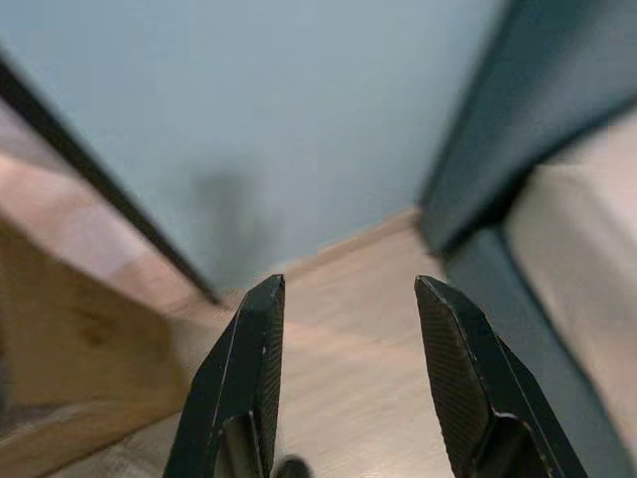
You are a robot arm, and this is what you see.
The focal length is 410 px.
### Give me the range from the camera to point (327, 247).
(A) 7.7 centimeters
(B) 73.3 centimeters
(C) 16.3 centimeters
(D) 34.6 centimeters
(B) 73.3 centimeters

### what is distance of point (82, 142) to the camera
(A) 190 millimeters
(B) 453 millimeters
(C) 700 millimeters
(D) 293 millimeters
(D) 293 millimeters

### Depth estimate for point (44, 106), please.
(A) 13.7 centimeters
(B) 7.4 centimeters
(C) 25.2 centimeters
(C) 25.2 centimeters

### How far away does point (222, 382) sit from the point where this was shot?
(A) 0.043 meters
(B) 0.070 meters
(B) 0.070 meters

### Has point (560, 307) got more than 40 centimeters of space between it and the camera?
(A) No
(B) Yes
(B) Yes

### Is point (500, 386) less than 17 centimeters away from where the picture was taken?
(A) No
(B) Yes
(B) Yes

